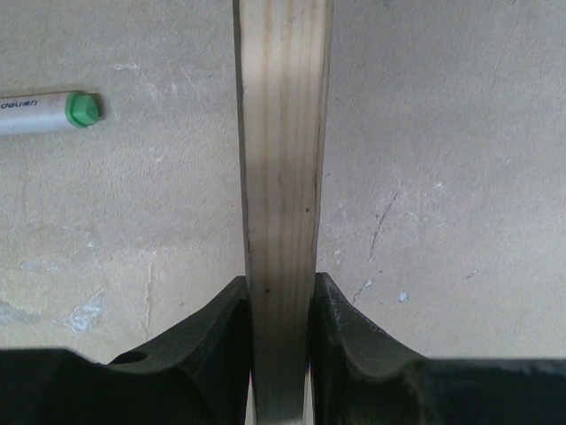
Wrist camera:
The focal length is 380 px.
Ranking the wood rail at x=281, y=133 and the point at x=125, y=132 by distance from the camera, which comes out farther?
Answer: point at x=125, y=132
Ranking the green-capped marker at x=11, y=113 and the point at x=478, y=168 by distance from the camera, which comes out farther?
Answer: point at x=478, y=168
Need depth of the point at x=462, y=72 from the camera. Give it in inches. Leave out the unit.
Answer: 5.9
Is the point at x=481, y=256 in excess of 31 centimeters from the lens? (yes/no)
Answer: No
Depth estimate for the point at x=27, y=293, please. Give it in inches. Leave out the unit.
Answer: 7.0
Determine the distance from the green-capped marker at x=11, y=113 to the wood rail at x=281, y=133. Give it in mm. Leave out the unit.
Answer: 117
